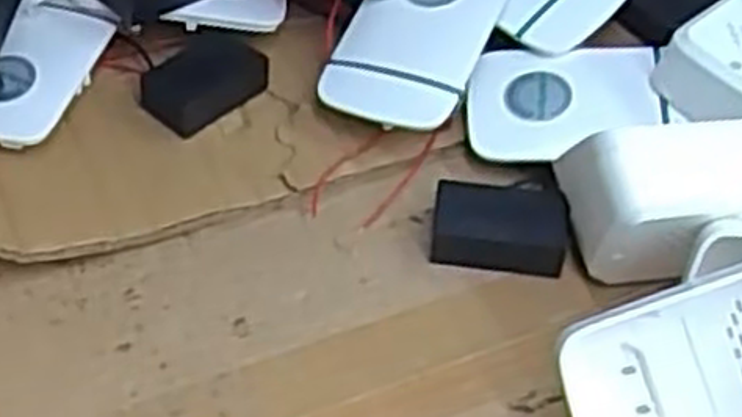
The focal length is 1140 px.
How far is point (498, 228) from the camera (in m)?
0.425
